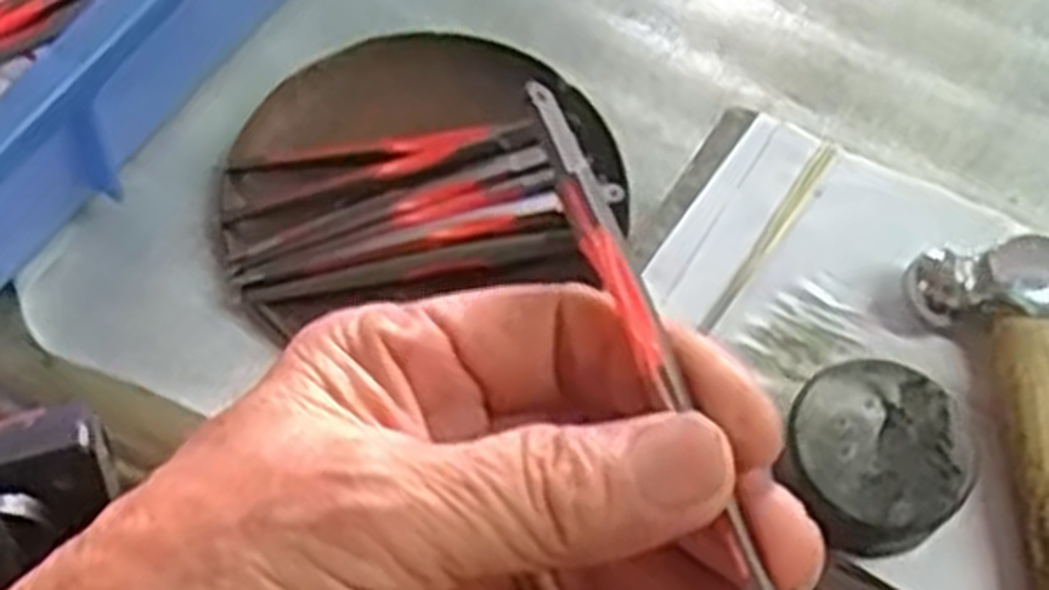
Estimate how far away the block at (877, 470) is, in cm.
28.7
